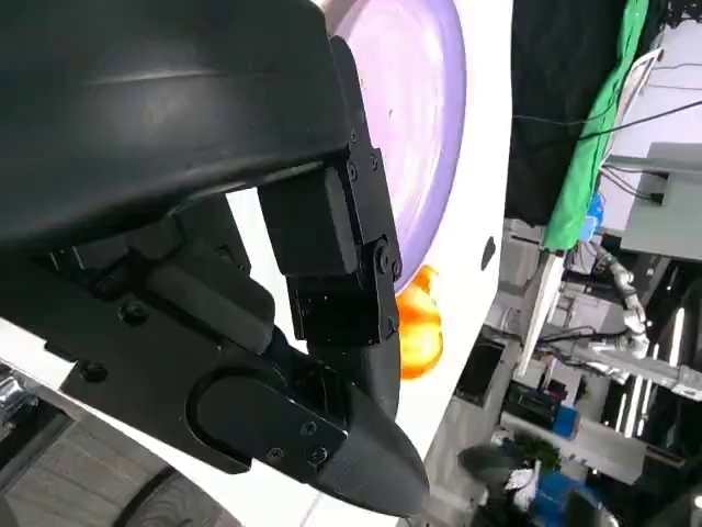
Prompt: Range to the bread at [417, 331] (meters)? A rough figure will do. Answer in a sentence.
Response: The estimated depth of the bread at [417, 331] from the camera is 0.34 meters.

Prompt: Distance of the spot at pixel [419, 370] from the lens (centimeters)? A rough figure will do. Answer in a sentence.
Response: The camera is separated from the spot at pixel [419, 370] by 36 centimeters.

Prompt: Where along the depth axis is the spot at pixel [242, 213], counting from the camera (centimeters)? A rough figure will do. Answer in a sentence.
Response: Along the camera's viewing axis, the spot at pixel [242, 213] is 21 centimeters out.

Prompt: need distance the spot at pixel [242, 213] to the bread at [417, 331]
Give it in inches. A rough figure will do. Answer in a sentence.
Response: The direct distance between the spot at pixel [242, 213] and the bread at [417, 331] works out to 7 inches.

